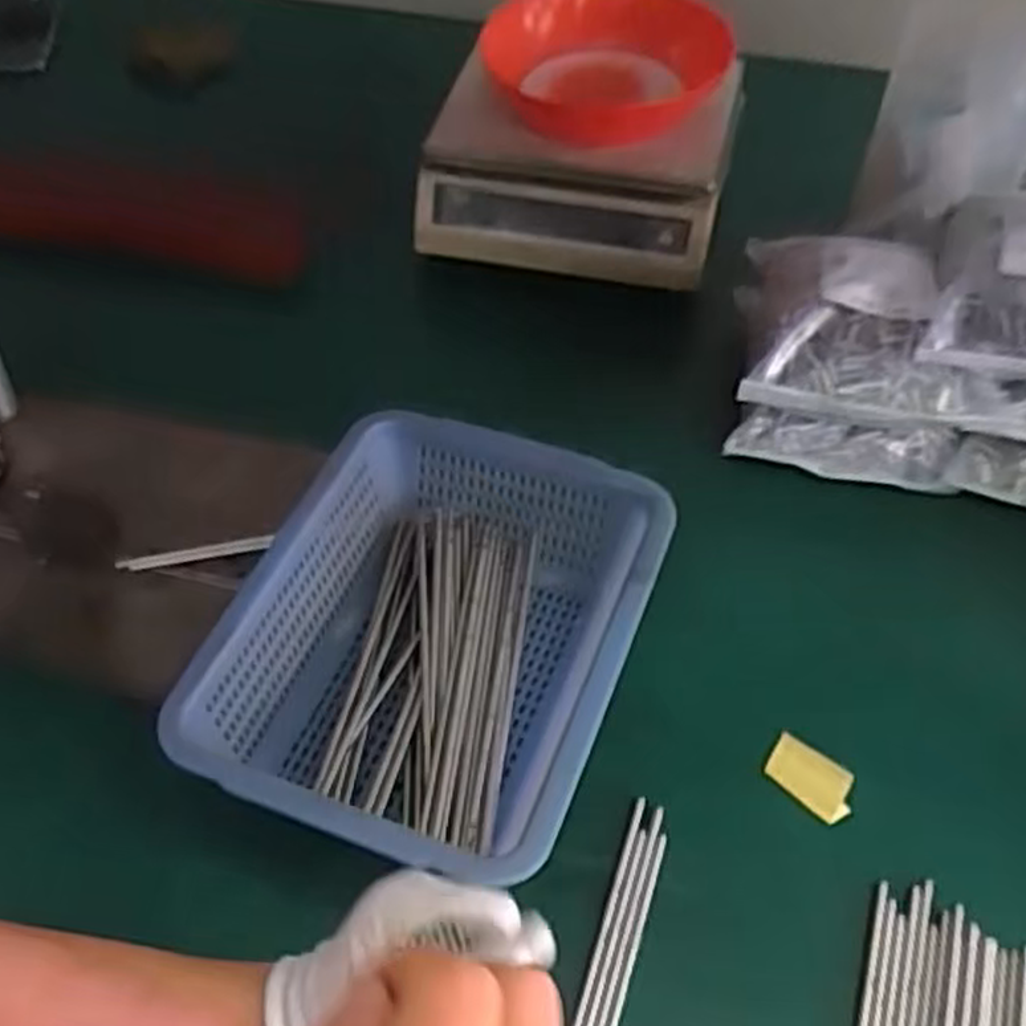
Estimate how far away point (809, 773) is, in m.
0.617
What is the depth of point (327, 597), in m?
0.590
